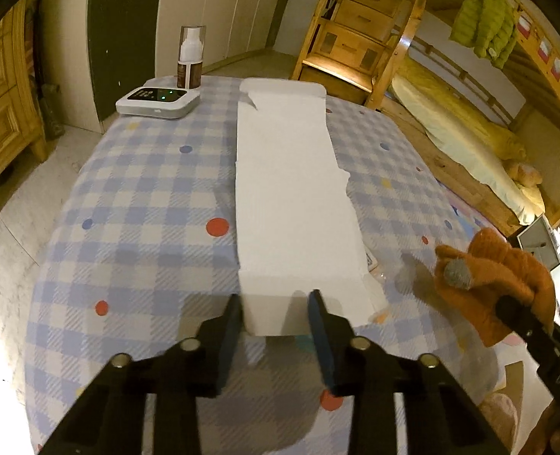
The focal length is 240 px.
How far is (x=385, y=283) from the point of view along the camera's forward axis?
0.527ft

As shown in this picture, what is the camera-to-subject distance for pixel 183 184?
167 mm

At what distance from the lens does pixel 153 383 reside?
0.056 m

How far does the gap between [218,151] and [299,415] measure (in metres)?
0.208

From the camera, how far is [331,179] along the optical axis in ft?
0.567

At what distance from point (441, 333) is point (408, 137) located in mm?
1291

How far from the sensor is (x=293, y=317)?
12.7cm

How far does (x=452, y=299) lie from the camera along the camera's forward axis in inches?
5.23

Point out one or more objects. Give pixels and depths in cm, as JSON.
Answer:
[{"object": "checked tablecloth", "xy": [141, 200], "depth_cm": 15.0}, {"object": "long flattened white cardboard box", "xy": [287, 200], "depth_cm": 15.8}]

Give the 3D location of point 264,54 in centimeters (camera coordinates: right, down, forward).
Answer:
(-13.5, -171.4, 186.9)

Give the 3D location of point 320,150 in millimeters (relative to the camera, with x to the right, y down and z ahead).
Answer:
(33, -63, 183)

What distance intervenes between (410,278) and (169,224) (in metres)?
0.189

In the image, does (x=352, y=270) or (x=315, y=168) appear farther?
(x=315, y=168)

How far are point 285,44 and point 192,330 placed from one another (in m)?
2.834

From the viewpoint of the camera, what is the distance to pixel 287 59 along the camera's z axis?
6.333 ft

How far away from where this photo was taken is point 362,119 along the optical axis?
1.090 ft

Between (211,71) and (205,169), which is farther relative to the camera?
(211,71)
